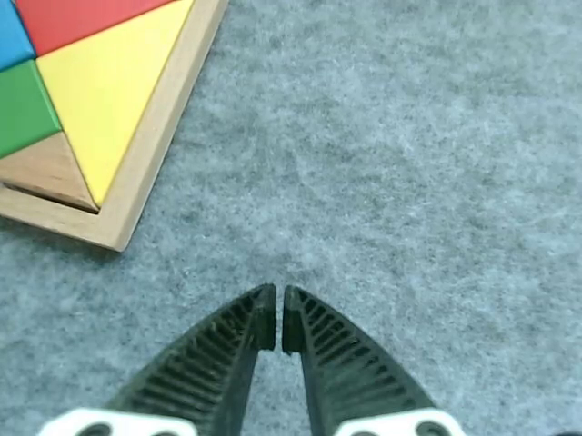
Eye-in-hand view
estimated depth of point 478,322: 14.1 centimetres
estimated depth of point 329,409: 7.9 centimetres
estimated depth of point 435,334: 14.0 centimetres
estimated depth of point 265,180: 15.5 centimetres
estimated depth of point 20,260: 14.7 centimetres
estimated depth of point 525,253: 14.6 centimetres
